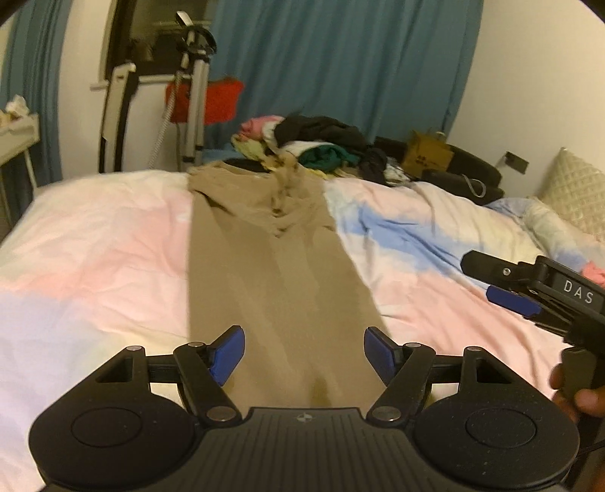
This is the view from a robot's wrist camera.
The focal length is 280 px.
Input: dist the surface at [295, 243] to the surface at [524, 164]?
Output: 168.2 centimetres
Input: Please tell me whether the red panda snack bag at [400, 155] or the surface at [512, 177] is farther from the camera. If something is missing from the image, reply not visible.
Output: not visible
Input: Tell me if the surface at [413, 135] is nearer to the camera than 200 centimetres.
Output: yep
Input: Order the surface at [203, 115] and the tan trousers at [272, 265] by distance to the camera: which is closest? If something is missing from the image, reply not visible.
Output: the tan trousers at [272, 265]
